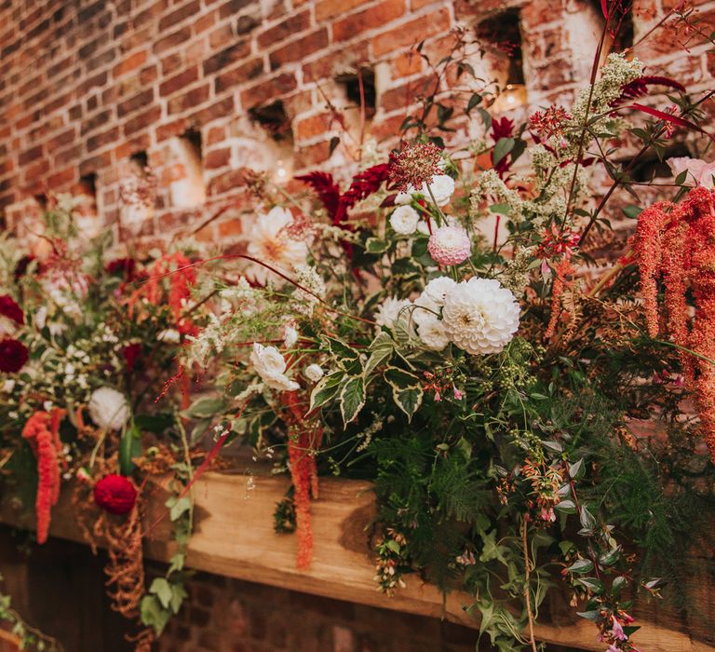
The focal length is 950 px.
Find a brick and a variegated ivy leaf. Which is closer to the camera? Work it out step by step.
Brick: at (411, 32), depth ≈ 168.5 cm
Variegated ivy leaf: at (352, 398), depth ≈ 118.4 cm
Depths: 118.4 < 168.5
Closer: variegated ivy leaf
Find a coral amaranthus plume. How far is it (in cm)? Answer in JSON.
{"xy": [46, 463], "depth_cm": 163.7}
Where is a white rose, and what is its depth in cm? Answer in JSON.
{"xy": [271, 367], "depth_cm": 119.9}
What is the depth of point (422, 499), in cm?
121.9
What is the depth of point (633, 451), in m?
1.133
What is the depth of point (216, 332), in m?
1.274
